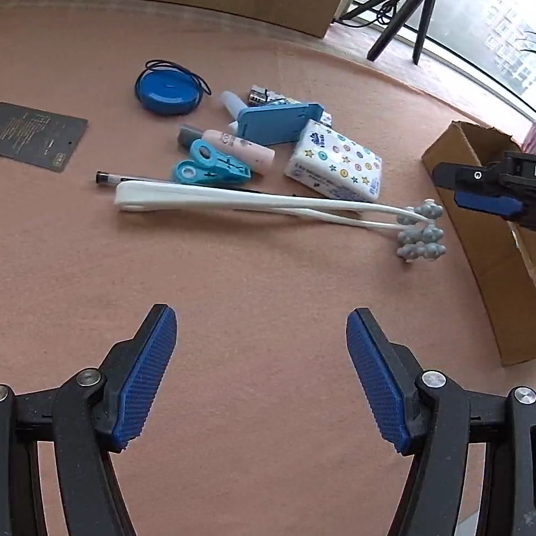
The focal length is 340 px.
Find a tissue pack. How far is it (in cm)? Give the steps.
Pixel: (334, 169)
Edge pixels: (295, 145), (380, 190)
Size in pixels = sqrt((380 - 295)^2 + (190 - 145)^2) = 96 px
True size ≈ 7.5 cm
Distance = focal length * true size / size in pixels = 340 * 7.5 / 96 = 26.6 cm
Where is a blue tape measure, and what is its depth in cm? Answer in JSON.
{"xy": [168, 94], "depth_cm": 24.6}
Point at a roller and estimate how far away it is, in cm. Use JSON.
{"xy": [418, 229], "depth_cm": 24.7}
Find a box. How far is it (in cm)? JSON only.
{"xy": [487, 243], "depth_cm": 27.1}
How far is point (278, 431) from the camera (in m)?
0.168
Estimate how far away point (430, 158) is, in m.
0.333
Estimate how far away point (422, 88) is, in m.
0.464
